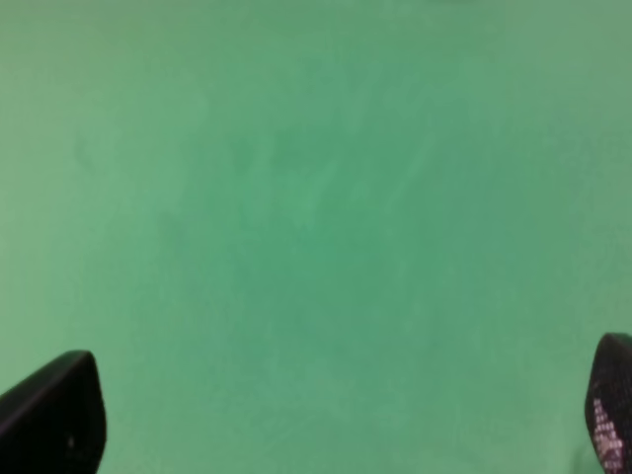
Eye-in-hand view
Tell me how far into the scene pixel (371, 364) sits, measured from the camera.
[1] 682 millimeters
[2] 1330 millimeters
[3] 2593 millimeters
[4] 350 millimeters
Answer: [4]
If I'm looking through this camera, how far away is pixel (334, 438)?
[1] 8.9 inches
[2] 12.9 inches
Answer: [2]
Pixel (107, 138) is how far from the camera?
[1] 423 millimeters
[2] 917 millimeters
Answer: [1]
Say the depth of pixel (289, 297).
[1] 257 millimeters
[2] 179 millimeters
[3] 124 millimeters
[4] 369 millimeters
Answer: [4]
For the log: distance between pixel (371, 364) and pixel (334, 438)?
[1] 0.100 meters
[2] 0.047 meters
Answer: [2]
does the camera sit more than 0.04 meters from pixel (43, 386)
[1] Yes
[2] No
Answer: [1]
